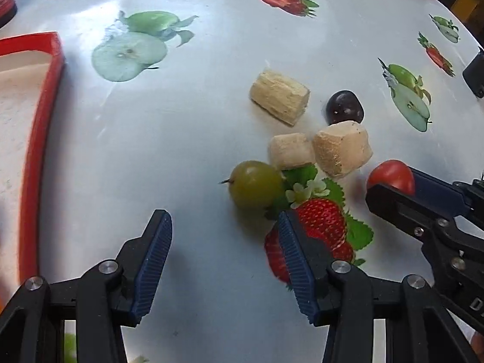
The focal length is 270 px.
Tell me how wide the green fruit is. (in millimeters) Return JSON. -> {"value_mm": 28}
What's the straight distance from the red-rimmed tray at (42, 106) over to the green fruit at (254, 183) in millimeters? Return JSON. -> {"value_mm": 126}
